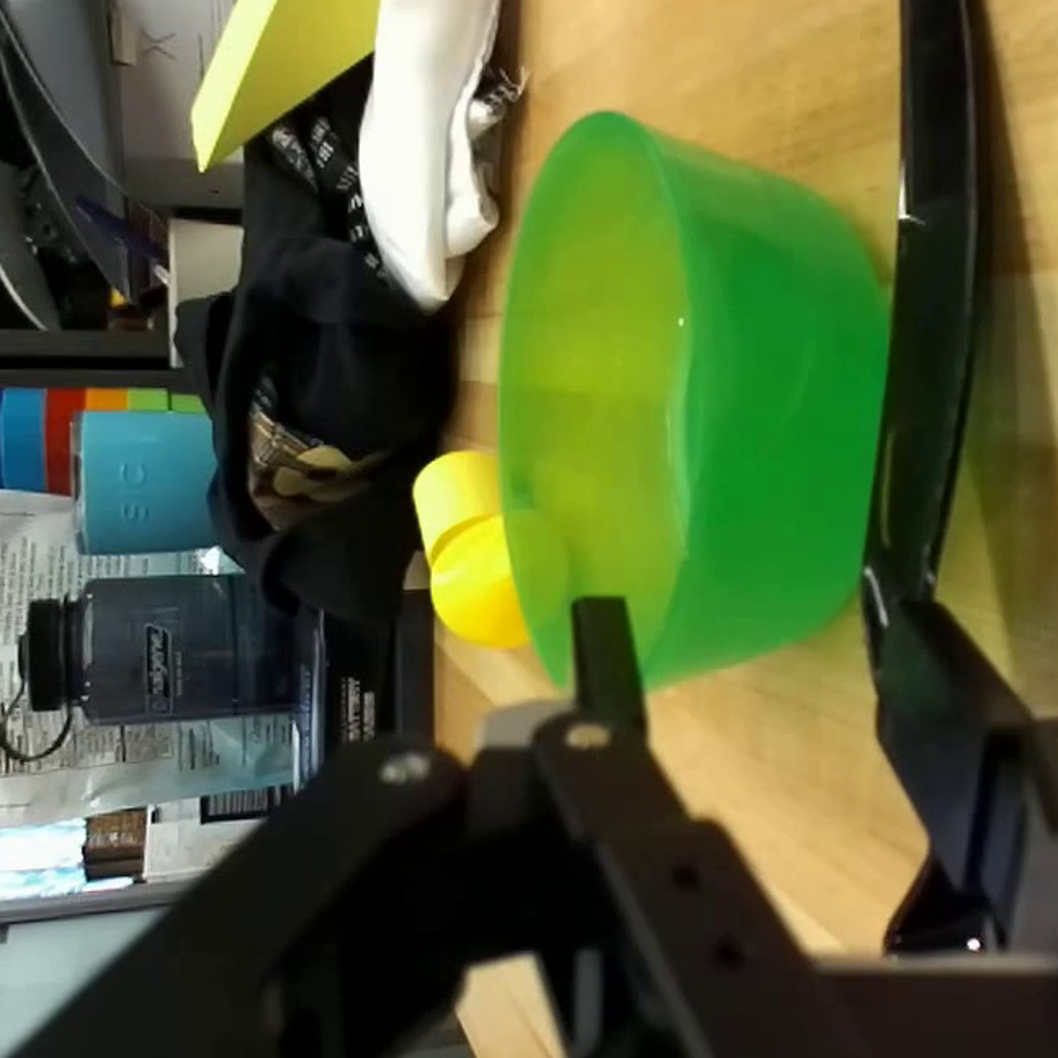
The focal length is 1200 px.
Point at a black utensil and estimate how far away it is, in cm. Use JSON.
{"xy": [932, 290], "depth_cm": 20.0}
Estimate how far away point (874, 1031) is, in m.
0.087
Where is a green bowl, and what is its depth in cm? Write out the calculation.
Location: (784, 388)
Opposite edges: (656, 691), (715, 154)
Size in the image = √((715 - 656)² + (691 - 154)²) = 540 px
Real size ≈ 9.7 cm
Depth = focal length · real size / size in the image = 1200 · 9.7 / 540 = 21.6 cm
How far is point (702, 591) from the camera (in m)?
0.204
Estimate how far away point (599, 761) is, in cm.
12.0
